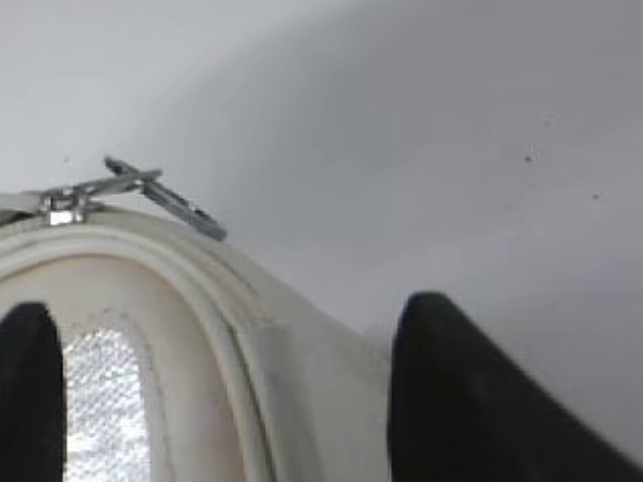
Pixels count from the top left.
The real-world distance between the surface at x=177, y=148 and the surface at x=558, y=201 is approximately 11.6 cm.
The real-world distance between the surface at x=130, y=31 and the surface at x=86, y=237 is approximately 19.6 cm.
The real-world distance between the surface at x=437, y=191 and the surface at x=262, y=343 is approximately 14.6 cm.
